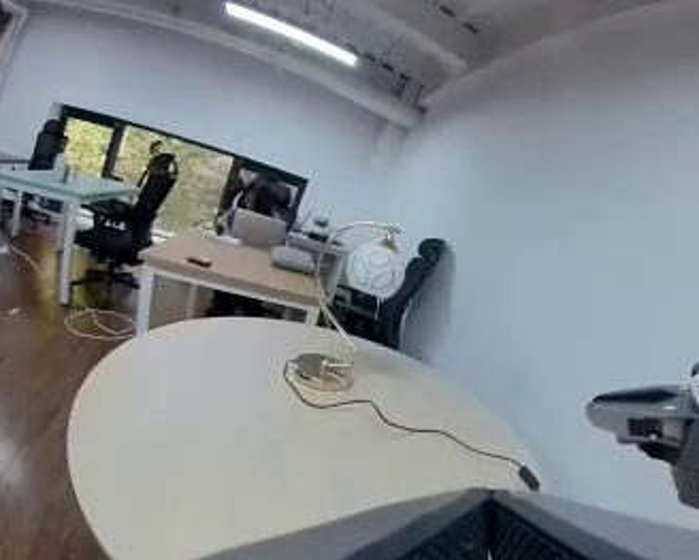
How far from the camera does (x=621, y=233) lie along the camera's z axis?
884mm

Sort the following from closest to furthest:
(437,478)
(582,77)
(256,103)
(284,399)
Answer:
(437,478), (284,399), (582,77), (256,103)

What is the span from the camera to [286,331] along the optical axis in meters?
1.028

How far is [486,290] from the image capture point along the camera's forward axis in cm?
151.4

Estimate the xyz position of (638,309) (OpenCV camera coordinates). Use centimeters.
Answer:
(89.3, 6.3, 74.2)

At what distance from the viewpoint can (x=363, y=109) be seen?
156.37 inches

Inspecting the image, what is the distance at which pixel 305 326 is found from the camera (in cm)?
112.3

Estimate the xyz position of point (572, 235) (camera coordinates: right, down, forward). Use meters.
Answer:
(0.874, -0.219, 1.103)

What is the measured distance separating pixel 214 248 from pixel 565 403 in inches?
68.74

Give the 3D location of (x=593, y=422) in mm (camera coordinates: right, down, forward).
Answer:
(237, 142, 237)

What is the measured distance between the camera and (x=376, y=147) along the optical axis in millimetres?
3916

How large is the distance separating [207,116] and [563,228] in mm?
4031

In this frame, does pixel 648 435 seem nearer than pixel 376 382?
Yes

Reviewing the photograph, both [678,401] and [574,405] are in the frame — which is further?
[574,405]

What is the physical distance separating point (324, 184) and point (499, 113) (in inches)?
99.01

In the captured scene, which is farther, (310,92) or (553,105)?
(310,92)

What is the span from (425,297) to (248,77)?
341.3cm

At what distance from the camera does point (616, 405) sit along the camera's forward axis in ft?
0.709

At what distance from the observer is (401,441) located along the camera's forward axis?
613 millimetres

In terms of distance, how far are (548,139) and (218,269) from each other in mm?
1655

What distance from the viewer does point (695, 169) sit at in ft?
2.150

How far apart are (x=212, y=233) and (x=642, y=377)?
216.7cm

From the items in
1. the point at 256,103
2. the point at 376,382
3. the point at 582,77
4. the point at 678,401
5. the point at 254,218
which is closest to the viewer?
the point at 678,401
